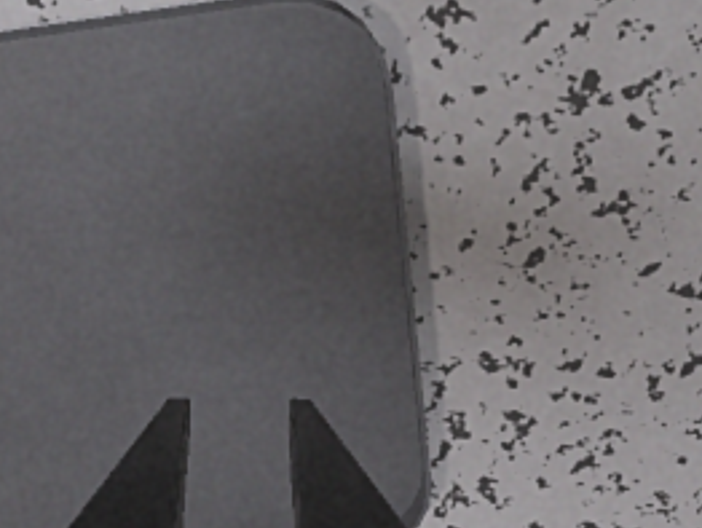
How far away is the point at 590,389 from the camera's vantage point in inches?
20.31

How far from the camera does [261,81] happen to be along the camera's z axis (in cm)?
42.1

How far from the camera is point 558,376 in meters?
0.510

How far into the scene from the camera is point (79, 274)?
0.456m

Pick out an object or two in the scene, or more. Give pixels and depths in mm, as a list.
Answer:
- tray (119, 269): 457 mm

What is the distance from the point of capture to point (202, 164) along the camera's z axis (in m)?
0.437
